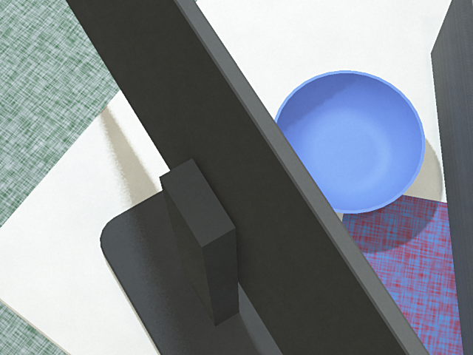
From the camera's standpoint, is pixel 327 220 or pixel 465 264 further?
pixel 465 264

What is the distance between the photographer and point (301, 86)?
909 millimetres

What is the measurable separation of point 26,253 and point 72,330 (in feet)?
0.28

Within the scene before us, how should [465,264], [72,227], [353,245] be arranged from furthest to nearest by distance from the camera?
[72,227] → [465,264] → [353,245]

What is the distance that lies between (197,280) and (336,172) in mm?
208

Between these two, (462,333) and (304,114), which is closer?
(462,333)

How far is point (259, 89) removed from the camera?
95.2cm

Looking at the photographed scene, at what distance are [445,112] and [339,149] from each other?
10.5 centimetres

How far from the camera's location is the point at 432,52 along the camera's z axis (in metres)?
0.95

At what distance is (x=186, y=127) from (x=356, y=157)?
1.180ft

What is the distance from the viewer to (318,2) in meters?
0.98

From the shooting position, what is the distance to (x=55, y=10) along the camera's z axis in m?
1.73

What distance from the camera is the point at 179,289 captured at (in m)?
0.87

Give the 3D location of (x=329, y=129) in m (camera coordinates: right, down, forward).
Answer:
(0.090, -0.047, 0.930)

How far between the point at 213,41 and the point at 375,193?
1.645 feet

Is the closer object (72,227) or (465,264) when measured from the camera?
(465,264)

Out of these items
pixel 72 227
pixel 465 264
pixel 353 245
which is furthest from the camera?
pixel 72 227

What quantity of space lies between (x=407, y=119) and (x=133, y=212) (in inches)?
10.71

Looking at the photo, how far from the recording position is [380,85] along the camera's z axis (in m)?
0.91

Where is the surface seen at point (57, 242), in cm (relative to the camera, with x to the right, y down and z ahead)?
(-16.8, 6.1, 90.2)

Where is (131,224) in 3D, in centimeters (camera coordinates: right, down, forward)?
(-9.7, 4.4, 89.5)

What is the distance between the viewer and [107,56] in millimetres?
781

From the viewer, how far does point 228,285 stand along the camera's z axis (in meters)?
0.74
